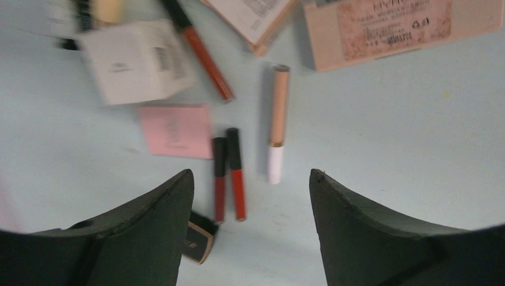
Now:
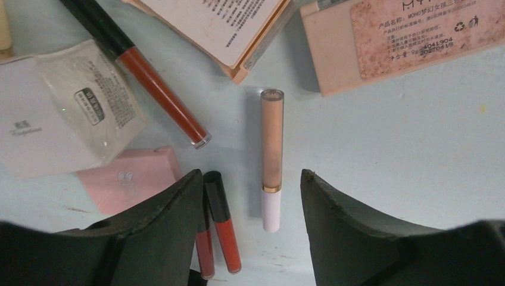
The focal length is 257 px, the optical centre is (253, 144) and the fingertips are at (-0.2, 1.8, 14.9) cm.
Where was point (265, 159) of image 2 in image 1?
[273, 120]
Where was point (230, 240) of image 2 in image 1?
[240, 189]
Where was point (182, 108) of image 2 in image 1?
[219, 73]
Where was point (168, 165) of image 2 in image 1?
[203, 119]
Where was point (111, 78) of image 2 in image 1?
[175, 46]
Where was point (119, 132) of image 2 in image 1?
[173, 82]
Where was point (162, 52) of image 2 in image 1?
[212, 33]
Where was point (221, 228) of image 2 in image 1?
[235, 176]
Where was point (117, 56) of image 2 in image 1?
[182, 31]
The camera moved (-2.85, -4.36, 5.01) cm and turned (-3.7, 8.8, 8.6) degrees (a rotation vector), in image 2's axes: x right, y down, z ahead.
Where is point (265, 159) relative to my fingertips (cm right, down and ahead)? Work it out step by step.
Same point in image 1: (273, 120)
Lens distortion: small
With the camera's turn undone = (273, 120) rotated by (3.7, -8.8, -8.6) degrees = (228, 103)
Parallax in y = 103 - 159 = -56 px
Pixels from centre = 103 - 144 = -41 px
Depth = (focal length × move down - pixels from centre × move ahead) / parallax = (257 × (-4.36) - (-41) × 5.01) / (-56) = (-1120.52 - (-205.41)) / (-56) = -915.11 / (-56) = 16.3 cm
Right of the camera = (x - centre x) × depth / focal length = (265 - 253) × 16.3 / 257 = 0.8 cm
Down from the camera = (y - centre y) × depth / focal length = (159 - 144) × 16.3 / 257 = 1.0 cm
Offset = (right, down, depth) - fingertips = (0.8, 1.0, 16.3) - (-0.2, 1.8, 14.9) = (1.0, -0.8, 1.4) cm
Would closing now pinch that exact spot? maybe
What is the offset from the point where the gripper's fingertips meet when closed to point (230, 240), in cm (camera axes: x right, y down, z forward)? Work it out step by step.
Same point in image 1: (240, 189)
Lens distortion: small
With the camera's turn undone = (240, 189) rotated by (3.7, -8.8, -8.6) degrees = (206, 177)
Parallax in y = 177 - 240 = -63 px
Pixels from centre = 177 - 144 = 33 px
Depth = (focal length × move down - pixels from centre × move ahead) / parallax = (257 × (-4.36) - 33 × 5.01) / (-63) = (-1120.52 - 165.33) / (-63) = -1285.85 / (-63) = 20.4 cm
Right of the camera = (x - centre x) × depth / focal length = (230 - 253) × 20.4 / 257 = -1.8 cm
Down from the camera = (y - centre y) × depth / focal length = (240 - 144) × 20.4 / 257 = 7.6 cm
Offset = (right, down, depth) - fingertips = (-1.8, 7.6, 20.4) - (-0.2, 1.8, 14.9) = (-1.6, 5.8, 5.5) cm
Would closing now pinch that exact spot? no
